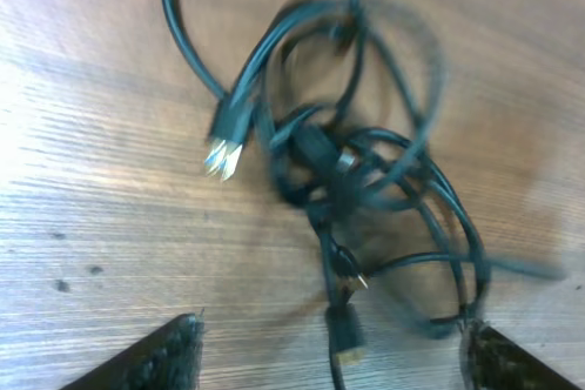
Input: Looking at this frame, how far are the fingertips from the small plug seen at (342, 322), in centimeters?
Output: about 14.3 cm
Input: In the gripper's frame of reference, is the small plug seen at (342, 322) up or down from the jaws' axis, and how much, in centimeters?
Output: 9.6 cm down
